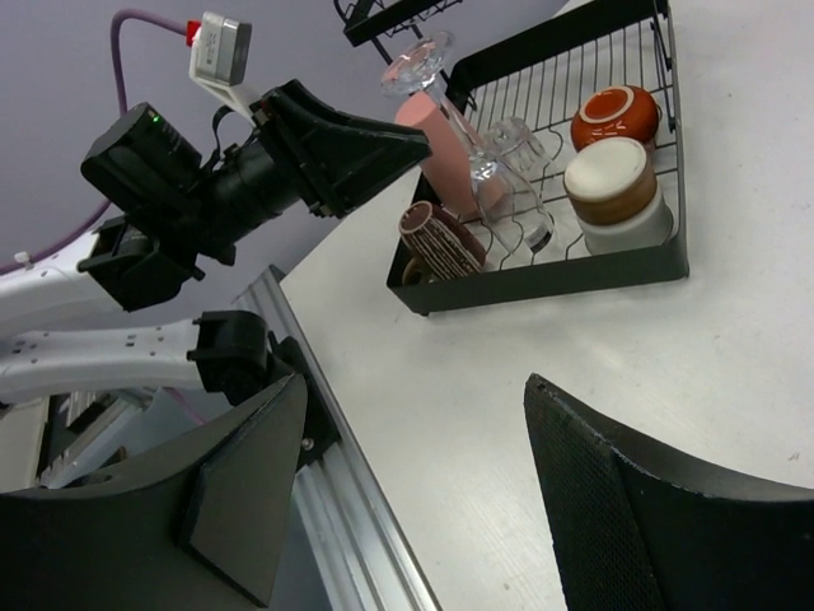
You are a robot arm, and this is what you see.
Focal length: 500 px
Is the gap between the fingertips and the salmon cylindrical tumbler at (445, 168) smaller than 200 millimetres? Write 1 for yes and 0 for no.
0
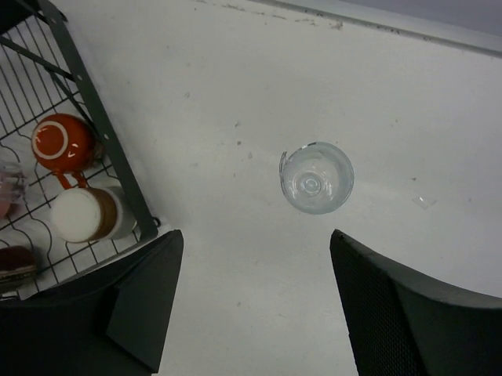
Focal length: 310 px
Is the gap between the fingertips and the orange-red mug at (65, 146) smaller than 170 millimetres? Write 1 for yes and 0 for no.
0
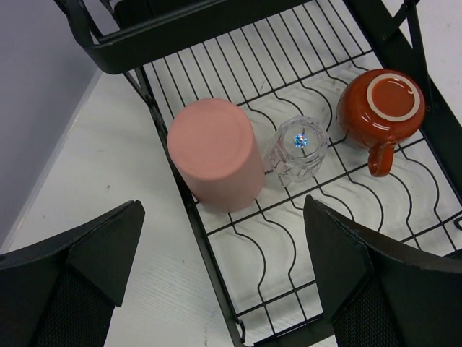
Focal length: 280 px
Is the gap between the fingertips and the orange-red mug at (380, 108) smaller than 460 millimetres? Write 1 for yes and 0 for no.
1
